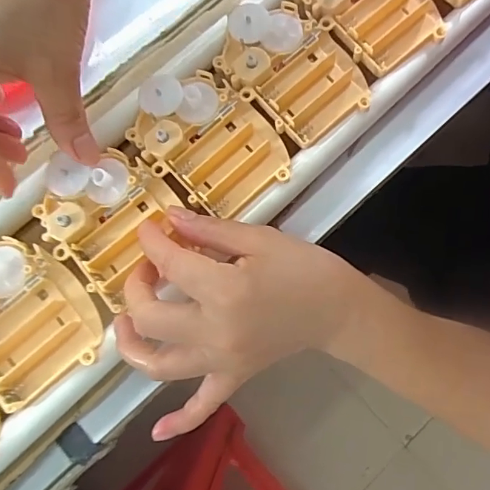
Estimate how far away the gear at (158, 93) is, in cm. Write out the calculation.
Opposite edges: (138, 95), (183, 95)
Real span ≈ 2.8 cm
Span in pixels = 183 - 138 = 45 px
Focal length ≈ 470 px
Depth = focal length × real span / span in pixels = 470 × 2.8 / 45 = 29.2 cm
